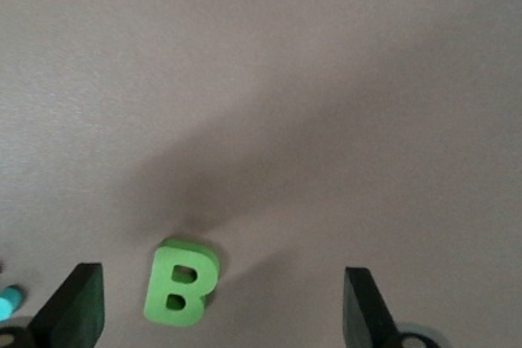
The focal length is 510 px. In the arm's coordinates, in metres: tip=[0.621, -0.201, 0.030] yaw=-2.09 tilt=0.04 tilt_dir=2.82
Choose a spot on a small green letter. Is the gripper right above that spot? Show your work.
Small green letter: at (186, 268)
Spot straight below the gripper: (227, 257)
Offset right in the picture: about -0.016 m
Offset up in the picture: about -0.004 m
Picture right, in the arm's axes = (cos(yaw), sin(yaw)) = (cos(-2.09), sin(-2.09)) = (-0.496, -0.868)
Picture up, in the arm's axes = (-sin(yaw), cos(yaw)) = (0.868, -0.496)
Move = offset right * picture right + offset up * picture up = -0.016 * (-0.496, -0.868) + (-0.004) * (0.868, -0.496) = (0.004, 0.016) m
New position = tip + move = (0.621, -0.201) + (0.004, 0.016) = (0.625, -0.185) m
Distance to move = sqrt(0.004^2 + 0.016^2) = 0.016 m
Lined up (within 0.02 m)? 0.016 < 0.02, so yes
